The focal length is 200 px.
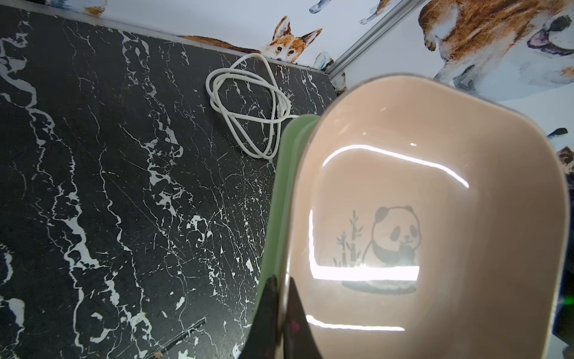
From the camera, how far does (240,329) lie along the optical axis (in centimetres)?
31.3

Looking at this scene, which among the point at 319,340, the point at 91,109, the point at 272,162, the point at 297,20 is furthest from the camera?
the point at 297,20

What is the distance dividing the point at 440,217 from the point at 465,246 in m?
0.023

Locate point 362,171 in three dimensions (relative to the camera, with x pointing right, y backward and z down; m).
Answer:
(0.045, -0.112, -0.002)

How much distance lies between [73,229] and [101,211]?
0.030m

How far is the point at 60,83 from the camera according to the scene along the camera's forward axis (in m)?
0.264

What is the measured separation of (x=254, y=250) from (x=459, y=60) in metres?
0.665

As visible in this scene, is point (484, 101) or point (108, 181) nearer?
point (484, 101)

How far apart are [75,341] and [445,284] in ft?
1.131

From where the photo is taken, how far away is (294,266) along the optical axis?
0.096m

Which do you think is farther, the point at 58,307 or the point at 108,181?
the point at 108,181

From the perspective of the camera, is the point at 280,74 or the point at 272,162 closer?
the point at 272,162

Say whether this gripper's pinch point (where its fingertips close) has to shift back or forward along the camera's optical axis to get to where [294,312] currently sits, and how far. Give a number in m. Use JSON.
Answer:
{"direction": "back", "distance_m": 0.023}

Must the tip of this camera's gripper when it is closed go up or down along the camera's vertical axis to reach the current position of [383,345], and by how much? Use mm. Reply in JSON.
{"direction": "down", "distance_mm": 37}

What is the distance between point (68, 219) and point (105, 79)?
0.191 m

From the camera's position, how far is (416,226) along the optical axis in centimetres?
12.0

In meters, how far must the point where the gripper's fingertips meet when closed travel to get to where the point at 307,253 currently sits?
0.019

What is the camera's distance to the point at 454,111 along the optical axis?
0.106 meters

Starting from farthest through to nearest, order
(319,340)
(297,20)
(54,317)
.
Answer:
(297,20) > (54,317) > (319,340)

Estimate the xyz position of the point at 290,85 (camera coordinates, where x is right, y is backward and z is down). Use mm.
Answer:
(25, -566, -235)

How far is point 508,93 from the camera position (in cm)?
46.4

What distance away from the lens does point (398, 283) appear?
0.115m

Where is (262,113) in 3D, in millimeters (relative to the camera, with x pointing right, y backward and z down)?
(-43, -469, -134)

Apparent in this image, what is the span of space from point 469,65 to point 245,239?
0.667 metres

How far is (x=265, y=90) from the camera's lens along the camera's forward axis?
0.499m

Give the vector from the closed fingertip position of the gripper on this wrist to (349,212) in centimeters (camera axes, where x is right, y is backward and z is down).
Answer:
(3.7, -1.5, -3.1)

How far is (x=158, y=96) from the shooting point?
337 mm
